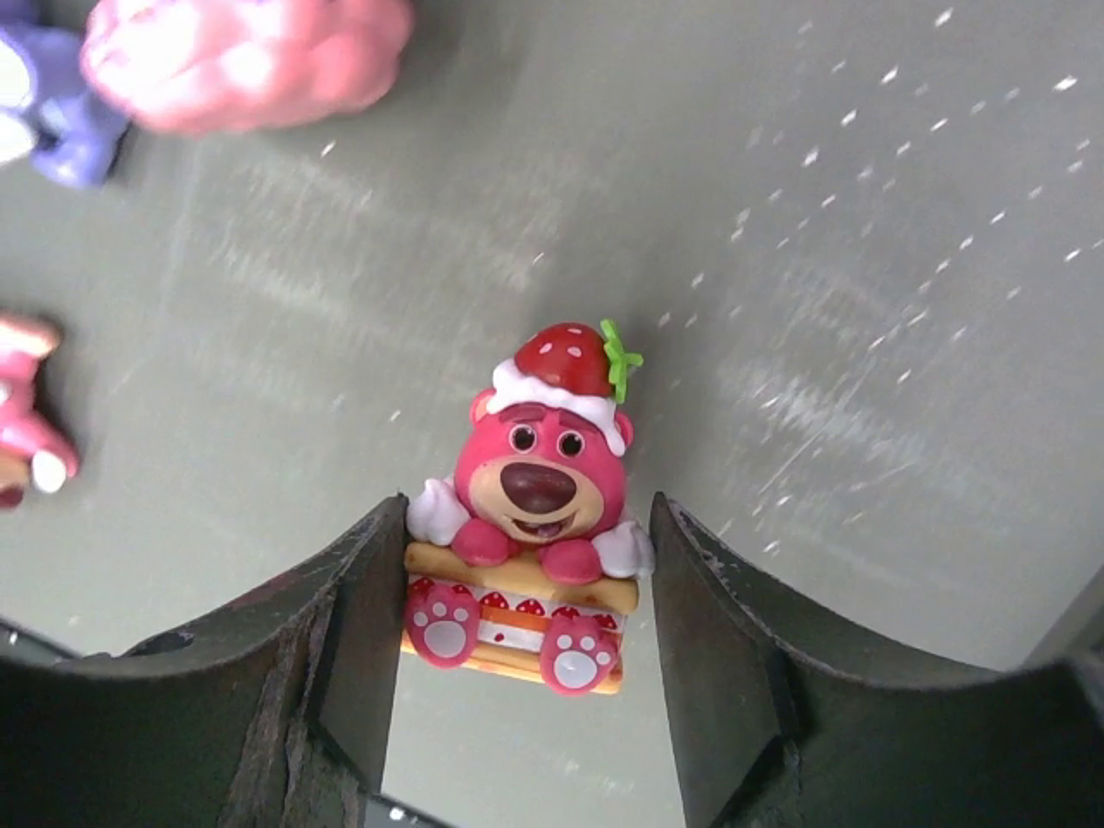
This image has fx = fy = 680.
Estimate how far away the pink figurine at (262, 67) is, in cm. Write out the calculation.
Actual size: about 5.9 cm
Edges: (83, 67), (397, 67)
Size in the image = 397 - 83 = 314 px
Depth = focal length * actual size / size in the image = 680 * 5.9 / 314 = 12.8 cm
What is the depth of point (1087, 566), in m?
0.177
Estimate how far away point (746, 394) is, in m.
0.178
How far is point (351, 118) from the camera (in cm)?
17.3
